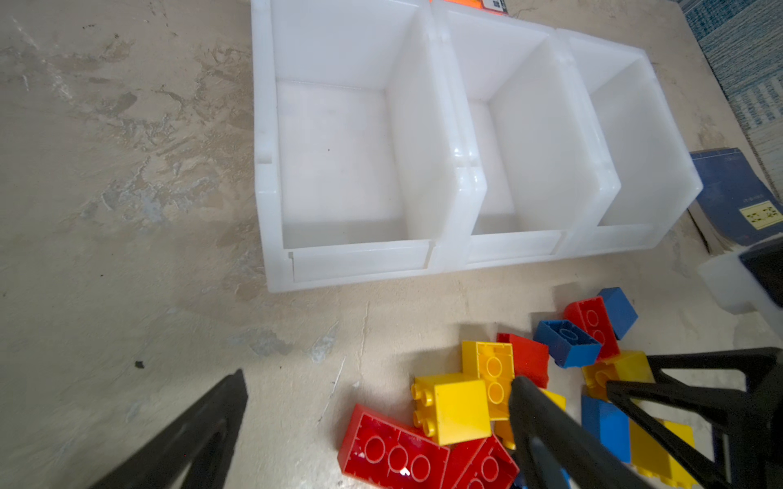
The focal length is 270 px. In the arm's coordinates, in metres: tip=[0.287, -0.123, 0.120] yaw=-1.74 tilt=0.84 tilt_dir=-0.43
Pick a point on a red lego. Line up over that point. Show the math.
Red lego: at (387, 454)
Where the gripper would land: (332, 367)
Offset right in the image ≈ 0.035 m
Offset up in the image ≈ -0.046 m
Image right, in the arm's axes = (cos(yaw), sin(yaw)) = (cos(-1.74), sin(-1.74)) = (-0.168, -0.986)
Image up, in the arm's axes = (-sin(yaw), cos(yaw)) = (0.986, -0.168)
Move = offset right × image right + offset up × image up = 0.035 × (-0.168, -0.986) + (-0.046) × (0.986, -0.168) = (-0.051, -0.027) m
New position = tip + move = (0.287, -0.123) + (-0.051, -0.027) = (0.236, -0.150) m
Distance to move = √((-0.051)² + (-0.027)²) = 0.058 m
Lined up before the move (within 0.02 m)? 0.058 ≥ 0.02, so no
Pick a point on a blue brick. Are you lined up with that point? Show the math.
Blue brick: at (604, 420)
Where the gripper would land: (332, 367)
Offset right in the image ≈ 0.225 m
Offset up in the image ≈ -0.043 m
Image right, in the arm's axes = (cos(yaw), sin(yaw)) = (cos(-1.74), sin(-1.74)) = (-0.168, -0.986)
Image up, in the arm's axes = (-sin(yaw), cos(yaw)) = (0.986, -0.168)
Move = offset right × image right + offset up × image up = 0.225 × (-0.168, -0.986) + (-0.043) × (0.986, -0.168) = (-0.080, -0.215) m
New position = tip + move = (0.287, -0.123) + (-0.080, -0.215) = (0.207, -0.338) m
Distance to move = √((-0.080)² + (-0.215)²) = 0.229 m
Lined up (within 0.02 m)? 0.229 ≥ 0.02, so no
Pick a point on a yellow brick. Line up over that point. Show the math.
Yellow brick: at (452, 413)
Where the gripper would land: (332, 367)
Offset right in the image ≈ 0.076 m
Offset up in the image ≈ -0.026 m
Image right, in the arm's axes = (cos(yaw), sin(yaw)) = (cos(-1.74), sin(-1.74)) = (-0.168, -0.986)
Image up, in the arm's axes = (-sin(yaw), cos(yaw)) = (0.986, -0.168)
Move = offset right × image right + offset up × image up = 0.076 × (-0.168, -0.986) + (-0.026) × (0.986, -0.168) = (-0.038, -0.071) m
New position = tip + move = (0.287, -0.123) + (-0.038, -0.071) = (0.249, -0.194) m
Distance to move = √((-0.038)² + (-0.071)²) = 0.081 m
Lined up before the move (within 0.02 m)? 0.081 ≥ 0.02, so no
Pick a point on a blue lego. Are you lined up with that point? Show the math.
Blue lego: at (575, 350)
Where the gripper would land: (332, 367)
Offset right in the image ≈ 0.184 m
Offset up in the image ≈ 0.009 m
Image right, in the arm's axes = (cos(yaw), sin(yaw)) = (cos(-1.74), sin(-1.74)) = (-0.168, -0.986)
Image up, in the arm's axes = (-sin(yaw), cos(yaw)) = (0.986, -0.168)
Move = offset right × image right + offset up × image up = 0.184 × (-0.168, -0.986) + 0.009 × (0.986, -0.168) = (-0.022, -0.183) m
New position = tip + move = (0.287, -0.123) + (-0.022, -0.183) = (0.265, -0.306) m
Distance to move = √((-0.022)² + (-0.183)²) = 0.184 m
Lined up (within 0.02 m)? 0.184 ≥ 0.02, so no
